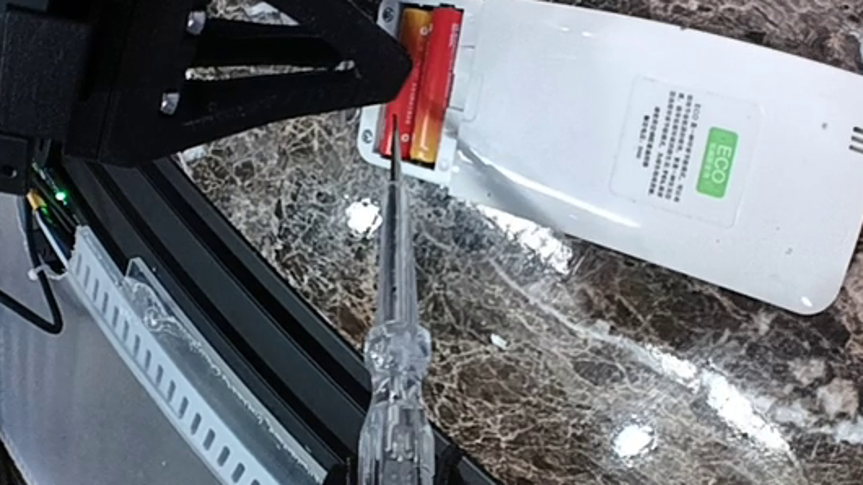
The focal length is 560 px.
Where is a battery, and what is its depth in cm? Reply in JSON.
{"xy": [446, 20], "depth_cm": 14.1}
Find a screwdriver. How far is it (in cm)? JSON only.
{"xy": [396, 443], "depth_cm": 8.6}
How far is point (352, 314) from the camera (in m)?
0.19
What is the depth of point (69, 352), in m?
0.32
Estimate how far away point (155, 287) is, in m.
0.25
